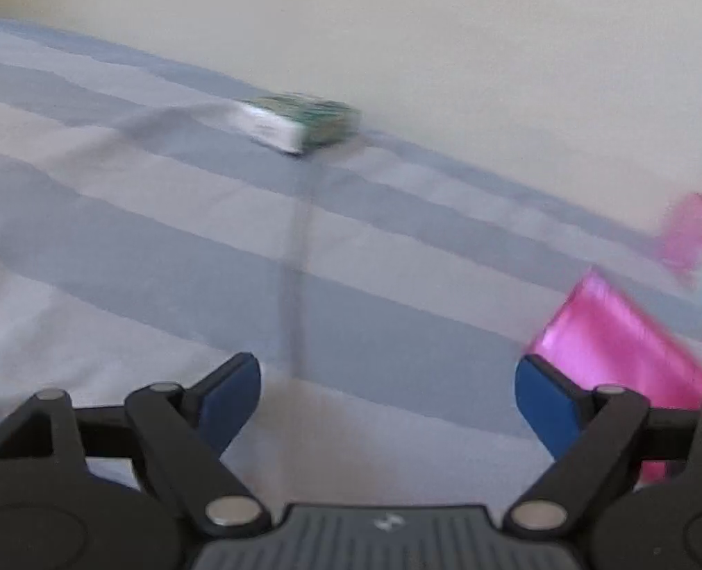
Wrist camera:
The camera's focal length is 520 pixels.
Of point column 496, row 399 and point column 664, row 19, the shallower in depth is point column 496, row 399.
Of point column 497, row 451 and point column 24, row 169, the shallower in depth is point column 497, row 451.
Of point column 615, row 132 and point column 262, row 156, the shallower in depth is point column 262, row 156.
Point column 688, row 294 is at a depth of 35.6 cm.
